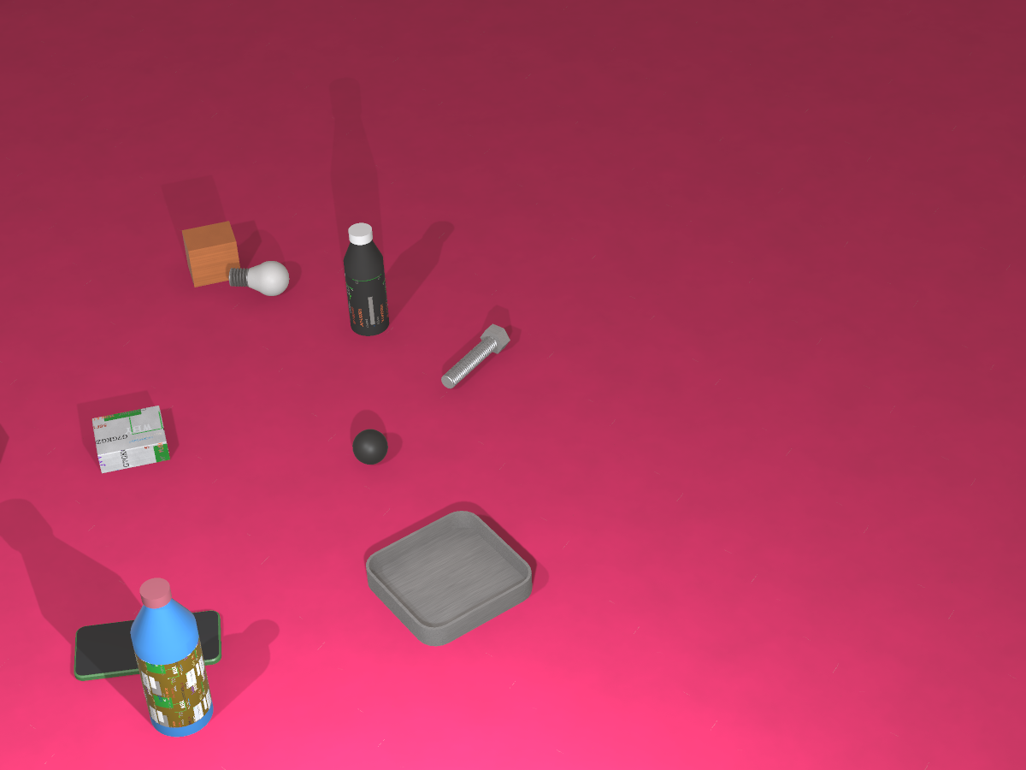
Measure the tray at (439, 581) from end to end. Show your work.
True span ≈ 15.9 cm
Endpoints: (390, 609), (507, 544)
Span in the image = √((507 - 390)² + (609 - 544)²) = 134 px
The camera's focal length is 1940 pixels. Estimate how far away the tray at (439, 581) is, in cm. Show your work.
Distance = focal length · true span / span in the image = 1940 · 15.9 / 134 = 230.2 cm
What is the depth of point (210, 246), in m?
2.598
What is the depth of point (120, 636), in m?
2.131
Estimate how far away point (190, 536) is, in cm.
226.0
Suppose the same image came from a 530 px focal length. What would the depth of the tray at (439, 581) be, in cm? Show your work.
Distance = focal length · true span / span in the image = 530 · 15.9 / 134 = 62.9 cm
